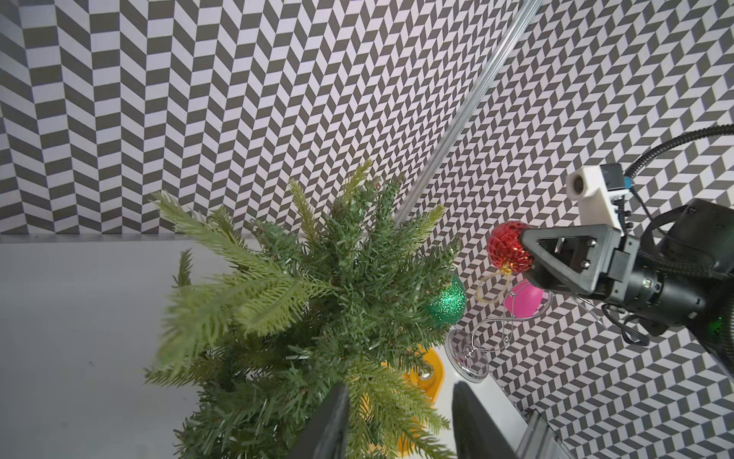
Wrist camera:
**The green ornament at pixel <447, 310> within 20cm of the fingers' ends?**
Yes.

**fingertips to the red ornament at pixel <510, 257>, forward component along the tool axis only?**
17.8cm forward.

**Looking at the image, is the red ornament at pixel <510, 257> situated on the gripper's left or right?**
It's right for the red ornament at pixel <510, 257>.

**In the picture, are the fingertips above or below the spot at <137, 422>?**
In the picture, the fingertips are above the spot at <137, 422>.

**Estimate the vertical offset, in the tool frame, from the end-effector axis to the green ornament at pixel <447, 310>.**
Go 7.3cm down.

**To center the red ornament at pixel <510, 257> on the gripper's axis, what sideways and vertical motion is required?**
You'd move 13.5cm right and 5.0cm down.

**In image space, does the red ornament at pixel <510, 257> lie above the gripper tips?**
Yes.

